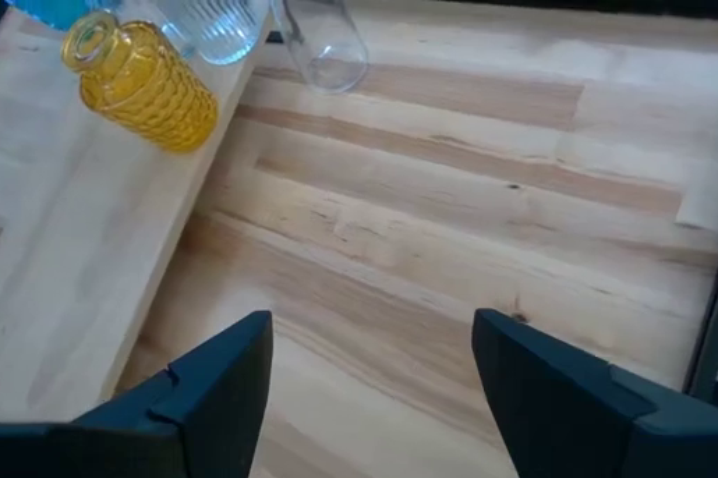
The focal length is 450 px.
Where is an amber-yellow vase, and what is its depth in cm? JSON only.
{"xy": [142, 89], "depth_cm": 29.8}
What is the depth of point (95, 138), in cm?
41.2
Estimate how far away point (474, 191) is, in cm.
32.1
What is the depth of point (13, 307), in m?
0.388
